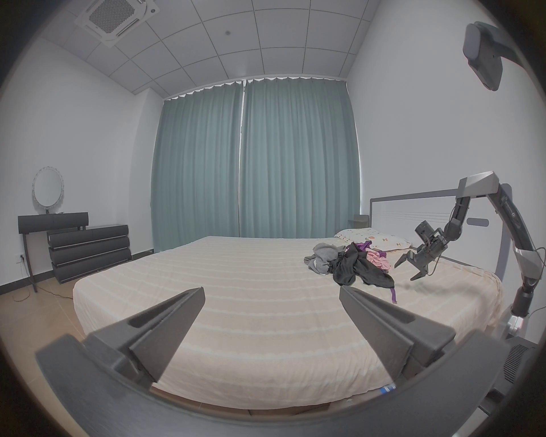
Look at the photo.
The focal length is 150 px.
1. Estimate how far from the lens the surface at (289, 303) is. Use metres.
The surface at (289, 303) is at a depth of 0.456 m.
2. I want to know how far the surface at (247, 280) is from the camera. Use metres.
The depth of the surface at (247, 280) is 0.632 m.
3. Taking the surface at (267, 325) as the closer one, how much farther is the surface at (303, 292)? Use metres.
The front-to-back separation from the surface at (267, 325) back to the surface at (303, 292) is 0.172 m.
4. Depth to the surface at (330, 226), please. Use metres.
Looking through the camera, the surface at (330, 226) is about 1.942 m away.
5. Need depth of the surface at (387, 262) from the camera. Use metres.
The distance from the camera to the surface at (387, 262) is 0.662 m.
6. Please report the distance between the lens and the surface at (383, 236). Use metres.
Looking through the camera, the surface at (383, 236) is about 1.009 m away.
